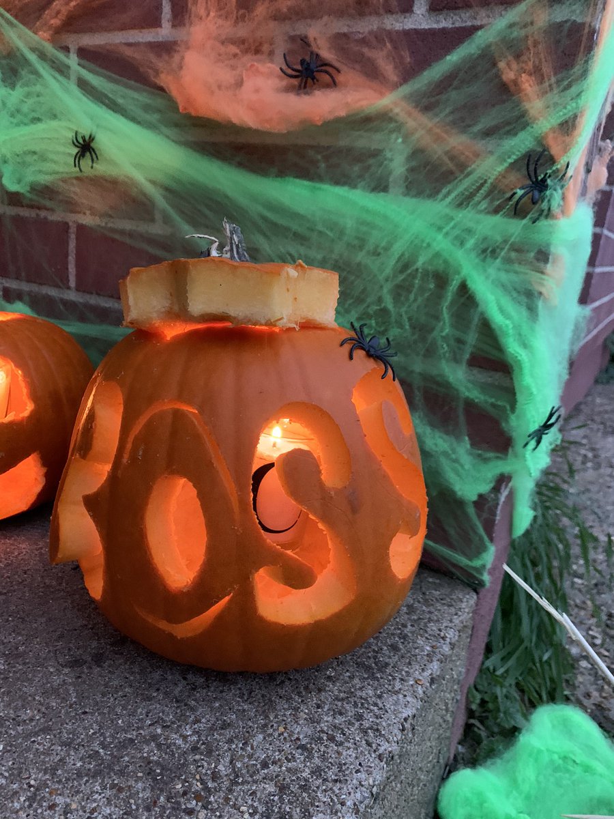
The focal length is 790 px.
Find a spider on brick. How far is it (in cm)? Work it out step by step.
Location: (308, 69)
Endpoints: (279, 69), (340, 69)
Apparent span = 340 - 279 = 61 px
Physical span ≈ 5.1 cm
Distance from the camera = focal length × physical span / apparent span = 790 × 5.1 / 61 = 66.0 cm
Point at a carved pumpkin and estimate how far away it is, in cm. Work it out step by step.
Location: (241, 482)
Endpoints: (166, 265), (303, 665)
Apparent span = √((303 - 166)² + (665 - 265)²) = 423 px
Physical span ≈ 28.4 cm
Distance from the camera = focal length × physical span / apparent span = 790 × 28.4 / 423 = 53.0 cm
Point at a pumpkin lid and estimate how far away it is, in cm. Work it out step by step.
Location: (229, 294)
Endpoints: (119, 291), (337, 294)
Apparent span = √((337 - 119)² + (294 - 291)²) = 218 px
Physical span ≈ 14.3 cm
Distance from the camera = focal length × physical span / apparent span = 790 × 14.3 / 218 = 51.8 cm
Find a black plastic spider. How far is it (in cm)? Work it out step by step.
Location: (542, 189)
Endpoints: (533, 224), (545, 149)
Apparent span = √((545 - 533)² + (224 - 149)²) = 76 px
Physical span ≈ 5.6 cm
Distance from the camera = focal length × physical span / apparent span = 790 × 5.6 / 76 = 58.2 cm
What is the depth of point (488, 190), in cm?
61.5
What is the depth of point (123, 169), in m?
0.784
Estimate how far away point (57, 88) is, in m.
0.806
